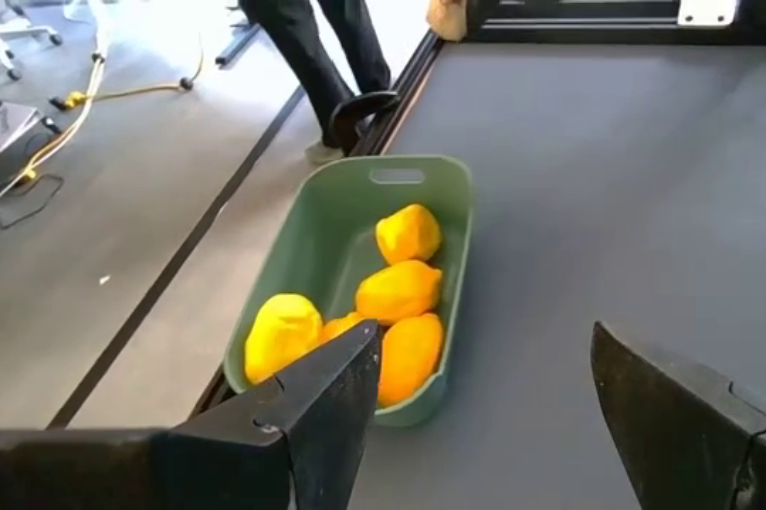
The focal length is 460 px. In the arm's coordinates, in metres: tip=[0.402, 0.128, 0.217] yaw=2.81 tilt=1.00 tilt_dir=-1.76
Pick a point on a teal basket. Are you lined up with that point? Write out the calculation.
Teal basket: at (324, 257)
Going straight down, the gripper lands at: (549, 496)
Offset right in the image ≈ -0.167 m
Offset up in the image ≈ 0.191 m
Image right, in the arm's axes = (cos(yaw), sin(yaw)) = (cos(2.81), sin(2.81)) = (-0.946, 0.326)
Image up, in the arm's axes = (-sin(yaw), cos(yaw)) = (-0.326, -0.946)
Move = offset right * image right + offset up * image up = -0.167 * (-0.946, 0.326) + 0.191 * (-0.326, -0.946) = (0.096, -0.235) m
New position = tip + move = (0.402, 0.128) + (0.096, -0.235) = (0.498, -0.107) m
Length of the move = sqrt(0.096^2 + (-0.235)^2) = 0.254 m
Lined up (within 0.02 m)? 0.254 >= 0.02, so no
